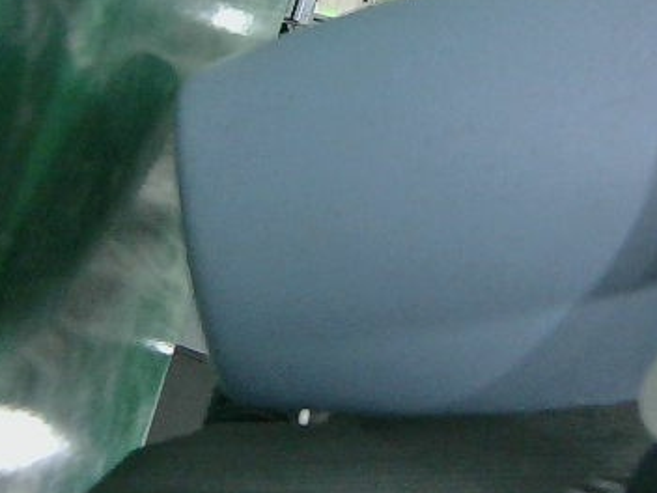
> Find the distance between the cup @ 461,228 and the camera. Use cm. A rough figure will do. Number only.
9
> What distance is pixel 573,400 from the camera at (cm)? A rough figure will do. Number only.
10
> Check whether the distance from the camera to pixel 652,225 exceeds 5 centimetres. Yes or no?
yes
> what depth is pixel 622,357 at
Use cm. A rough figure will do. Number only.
10
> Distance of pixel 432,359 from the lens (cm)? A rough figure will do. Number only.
10
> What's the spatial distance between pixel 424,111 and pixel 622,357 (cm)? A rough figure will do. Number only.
4
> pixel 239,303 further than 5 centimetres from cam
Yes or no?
yes
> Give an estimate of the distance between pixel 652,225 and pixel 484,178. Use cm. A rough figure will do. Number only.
2
